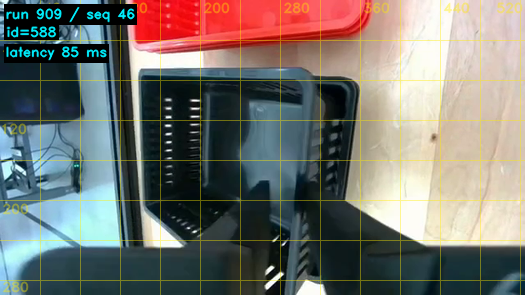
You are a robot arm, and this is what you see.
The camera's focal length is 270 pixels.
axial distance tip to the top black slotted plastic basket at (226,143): 4.5 inches
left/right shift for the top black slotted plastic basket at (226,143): 1.7 inches to the left
